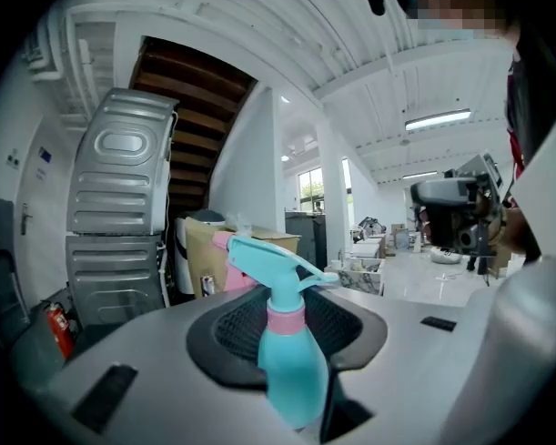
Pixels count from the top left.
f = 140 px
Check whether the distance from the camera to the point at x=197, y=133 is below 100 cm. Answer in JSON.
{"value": false}
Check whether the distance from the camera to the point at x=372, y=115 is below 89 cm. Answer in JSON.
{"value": false}
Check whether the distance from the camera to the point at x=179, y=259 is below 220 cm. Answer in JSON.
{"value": true}
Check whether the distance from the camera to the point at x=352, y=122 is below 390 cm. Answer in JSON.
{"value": true}
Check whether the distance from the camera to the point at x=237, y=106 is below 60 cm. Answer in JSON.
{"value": false}
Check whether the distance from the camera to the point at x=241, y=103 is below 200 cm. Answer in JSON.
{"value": true}
